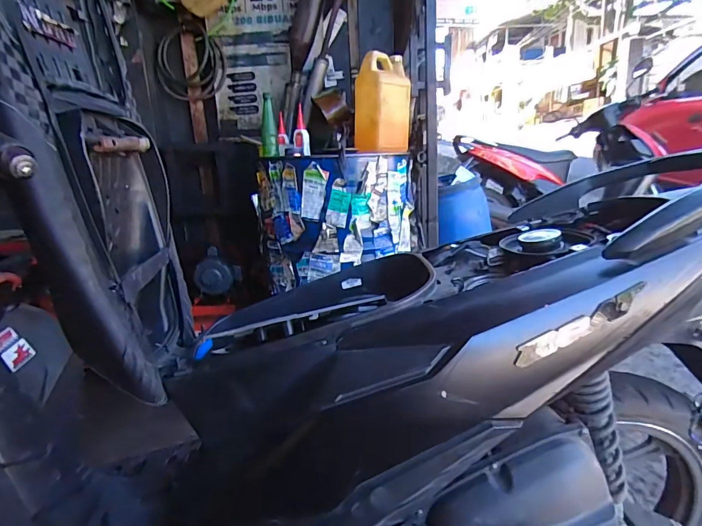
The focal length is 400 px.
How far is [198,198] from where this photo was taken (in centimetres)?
174.9

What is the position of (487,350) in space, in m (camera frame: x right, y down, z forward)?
(0.142, 0.091, 0.418)

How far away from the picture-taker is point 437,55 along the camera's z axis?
1.407 m

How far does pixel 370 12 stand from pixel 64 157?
1.587 metres

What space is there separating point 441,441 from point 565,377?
149 mm

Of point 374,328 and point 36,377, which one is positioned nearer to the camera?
point 374,328

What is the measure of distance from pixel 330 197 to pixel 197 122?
867 millimetres

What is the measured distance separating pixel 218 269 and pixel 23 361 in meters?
0.890

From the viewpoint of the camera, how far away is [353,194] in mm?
1261

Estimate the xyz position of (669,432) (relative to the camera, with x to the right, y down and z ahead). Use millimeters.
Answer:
(486, 259, 613)

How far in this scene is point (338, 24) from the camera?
1635 mm

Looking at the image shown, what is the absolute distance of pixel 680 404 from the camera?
0.602m

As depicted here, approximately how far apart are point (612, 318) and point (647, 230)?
0.341ft

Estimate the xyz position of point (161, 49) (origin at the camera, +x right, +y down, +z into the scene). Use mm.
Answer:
(-766, -860, 1618)

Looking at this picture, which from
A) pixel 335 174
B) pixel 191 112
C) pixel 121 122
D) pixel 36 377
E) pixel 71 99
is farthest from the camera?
pixel 191 112

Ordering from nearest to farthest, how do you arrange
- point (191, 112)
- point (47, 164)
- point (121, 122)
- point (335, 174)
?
point (47, 164)
point (121, 122)
point (335, 174)
point (191, 112)

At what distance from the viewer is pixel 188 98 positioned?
1.712m

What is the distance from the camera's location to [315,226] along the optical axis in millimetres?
1286

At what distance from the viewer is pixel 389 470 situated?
43.8 cm

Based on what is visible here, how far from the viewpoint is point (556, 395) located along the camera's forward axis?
0.431m

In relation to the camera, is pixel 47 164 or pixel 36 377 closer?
pixel 47 164

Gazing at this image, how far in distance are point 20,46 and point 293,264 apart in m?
0.974

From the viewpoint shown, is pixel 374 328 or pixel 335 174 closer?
pixel 374 328
